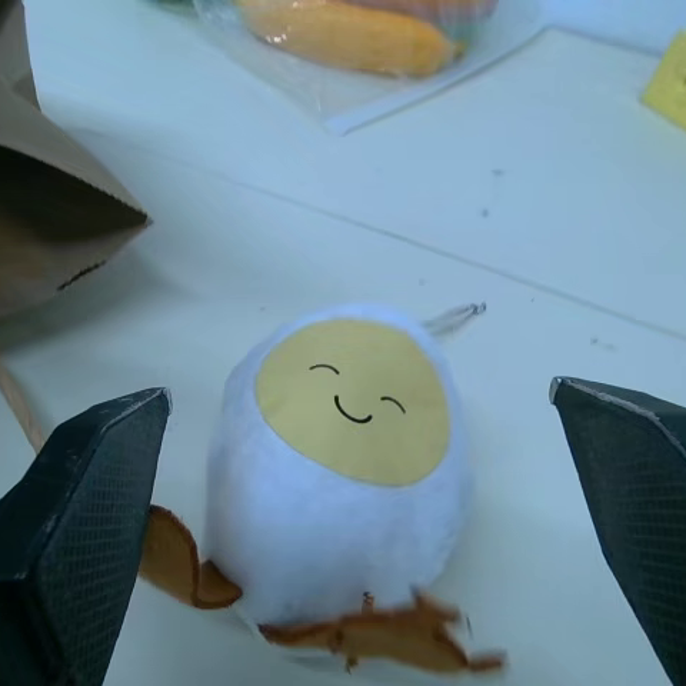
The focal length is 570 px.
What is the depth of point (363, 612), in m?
0.115
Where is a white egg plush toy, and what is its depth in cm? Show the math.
Location: (343, 445)
Endpoints: (276, 332), (328, 653)
Span in the image = sqrt((328 - 276)^2 + (653 - 332)^2) = 325 px
Physical span ≈ 7.5 cm
Distance from the camera = focal length * physical span / span in the image = 570 * 7.5 / 325 = 13.2 cm
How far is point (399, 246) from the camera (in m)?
0.253
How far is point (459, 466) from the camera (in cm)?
13.9
